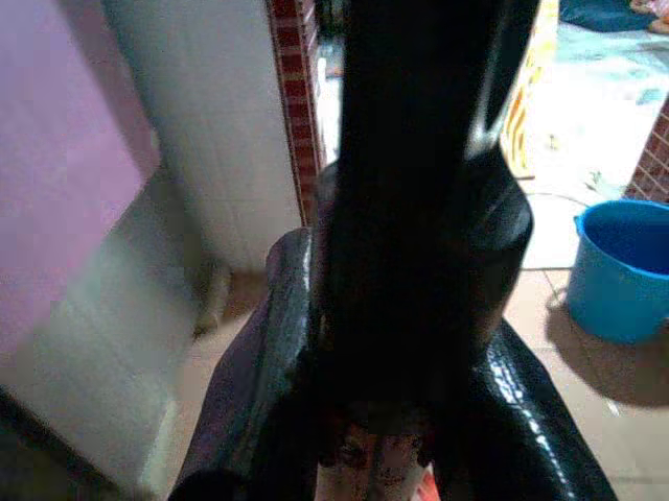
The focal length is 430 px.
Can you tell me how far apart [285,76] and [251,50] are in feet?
0.262

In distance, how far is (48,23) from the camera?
0.589 m

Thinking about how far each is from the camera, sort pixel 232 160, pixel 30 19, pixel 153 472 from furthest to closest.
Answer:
pixel 232 160 → pixel 153 472 → pixel 30 19

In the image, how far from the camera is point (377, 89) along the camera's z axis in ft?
0.168

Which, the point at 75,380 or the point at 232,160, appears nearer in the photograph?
the point at 75,380

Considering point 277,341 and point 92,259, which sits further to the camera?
point 92,259

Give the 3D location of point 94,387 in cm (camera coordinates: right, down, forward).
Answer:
(-37.4, 21.4, 65.4)

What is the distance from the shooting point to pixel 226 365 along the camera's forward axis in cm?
6.3

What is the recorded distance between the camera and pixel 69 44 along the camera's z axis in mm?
623

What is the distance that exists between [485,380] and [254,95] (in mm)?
905

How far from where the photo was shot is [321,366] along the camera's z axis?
63mm

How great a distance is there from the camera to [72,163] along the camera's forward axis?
0.615 metres

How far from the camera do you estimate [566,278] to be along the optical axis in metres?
1.093

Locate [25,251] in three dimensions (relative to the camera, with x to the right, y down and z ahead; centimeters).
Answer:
(-38.8, 0.3, 52.8)

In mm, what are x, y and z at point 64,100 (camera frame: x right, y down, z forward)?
(-389, -210, 606)

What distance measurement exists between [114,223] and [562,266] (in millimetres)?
1042

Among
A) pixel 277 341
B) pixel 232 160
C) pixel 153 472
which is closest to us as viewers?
pixel 277 341

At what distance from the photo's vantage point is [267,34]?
80.6cm

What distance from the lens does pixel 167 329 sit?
868mm

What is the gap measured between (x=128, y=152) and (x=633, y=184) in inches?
48.47

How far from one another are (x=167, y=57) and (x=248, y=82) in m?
0.161

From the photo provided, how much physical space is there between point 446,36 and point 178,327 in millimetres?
950

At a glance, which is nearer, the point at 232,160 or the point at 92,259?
the point at 92,259
